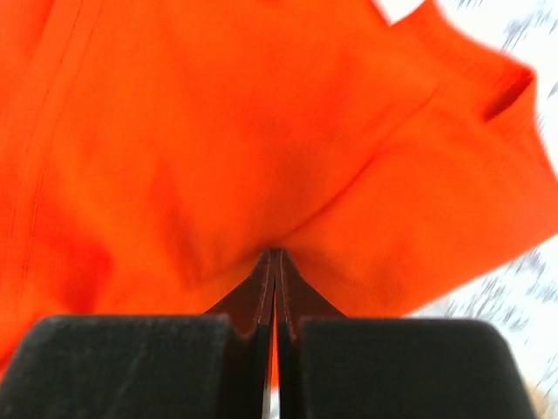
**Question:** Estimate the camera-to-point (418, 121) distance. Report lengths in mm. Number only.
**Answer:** 136

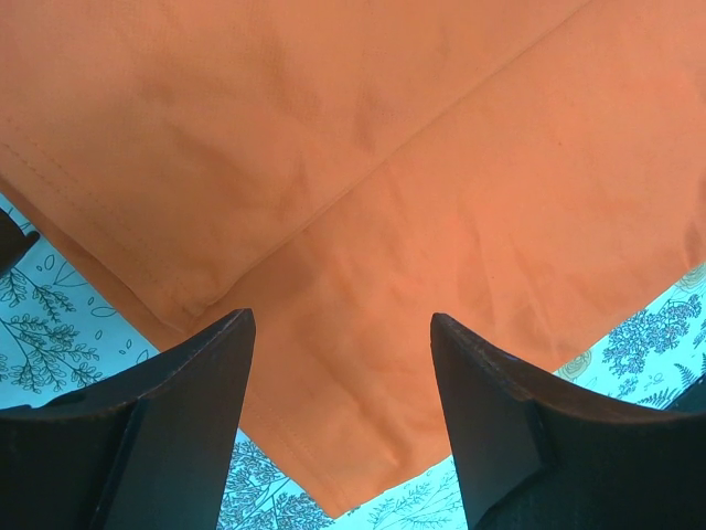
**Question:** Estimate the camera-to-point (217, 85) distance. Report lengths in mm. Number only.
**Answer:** 163

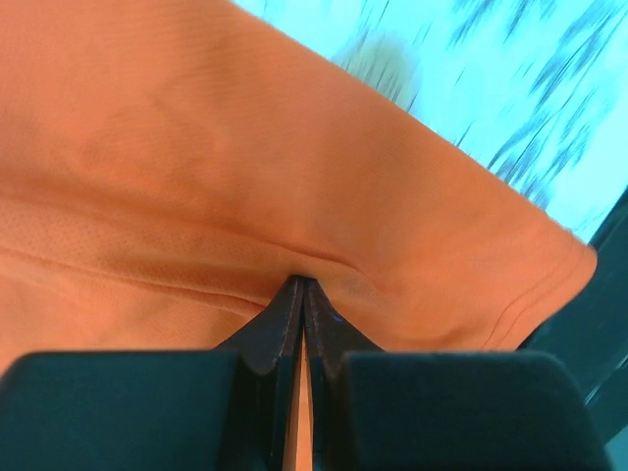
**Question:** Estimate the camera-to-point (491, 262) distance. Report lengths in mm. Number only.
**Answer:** 149

